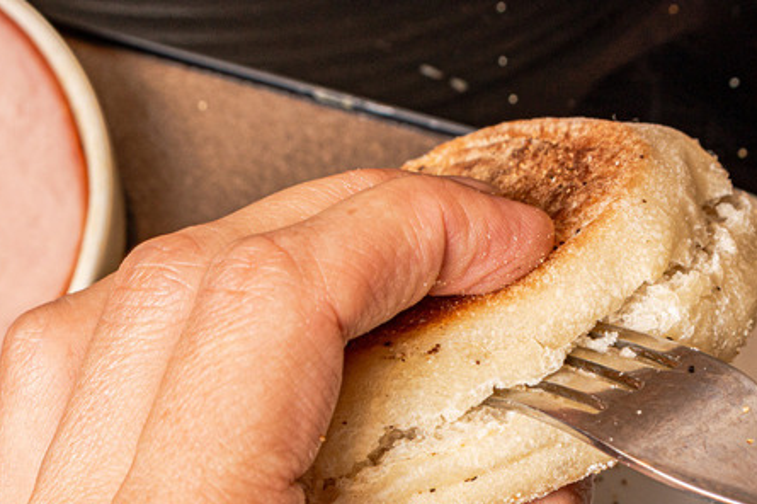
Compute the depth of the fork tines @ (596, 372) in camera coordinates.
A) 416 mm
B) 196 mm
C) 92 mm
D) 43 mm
B
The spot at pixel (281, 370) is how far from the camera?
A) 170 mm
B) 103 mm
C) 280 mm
A
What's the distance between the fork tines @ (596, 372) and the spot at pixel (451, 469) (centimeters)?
2.4 cm.
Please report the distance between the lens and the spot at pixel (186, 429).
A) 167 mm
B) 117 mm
A
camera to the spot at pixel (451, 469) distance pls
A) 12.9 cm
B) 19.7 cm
B
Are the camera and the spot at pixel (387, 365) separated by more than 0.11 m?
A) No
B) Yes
B
